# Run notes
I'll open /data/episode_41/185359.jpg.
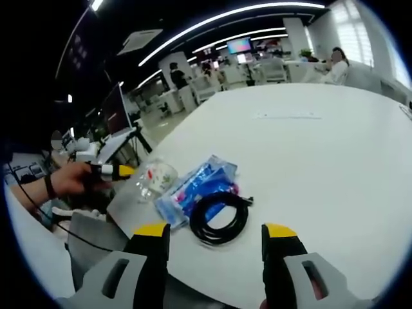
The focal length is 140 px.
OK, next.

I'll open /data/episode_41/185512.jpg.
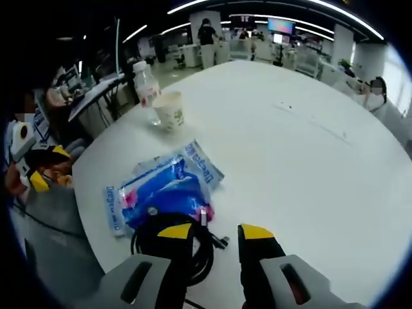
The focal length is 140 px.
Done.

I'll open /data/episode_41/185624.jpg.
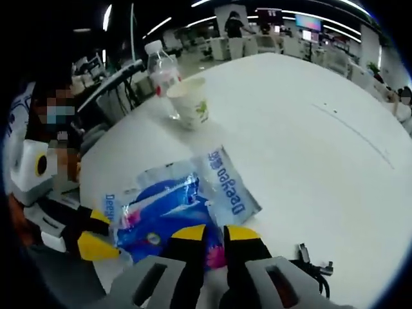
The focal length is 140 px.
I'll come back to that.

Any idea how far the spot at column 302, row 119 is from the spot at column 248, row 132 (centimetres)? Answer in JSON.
{"answer_cm": 12.4}
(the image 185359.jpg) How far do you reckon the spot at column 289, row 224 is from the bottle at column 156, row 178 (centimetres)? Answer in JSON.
{"answer_cm": 32.9}
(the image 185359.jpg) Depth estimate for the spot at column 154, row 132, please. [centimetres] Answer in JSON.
{"answer_cm": 345.6}
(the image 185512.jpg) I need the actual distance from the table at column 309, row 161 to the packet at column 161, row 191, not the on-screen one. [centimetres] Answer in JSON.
{"answer_cm": 27.2}
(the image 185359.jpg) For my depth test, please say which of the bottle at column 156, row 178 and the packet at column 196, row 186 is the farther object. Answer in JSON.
{"answer": "bottle"}
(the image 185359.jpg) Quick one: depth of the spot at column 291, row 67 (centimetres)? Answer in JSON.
{"answer_cm": 204.8}
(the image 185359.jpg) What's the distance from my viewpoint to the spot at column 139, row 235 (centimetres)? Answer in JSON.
{"answer_cm": 7.9}
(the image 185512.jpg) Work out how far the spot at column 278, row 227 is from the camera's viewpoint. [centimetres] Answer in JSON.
{"answer_cm": 16.2}
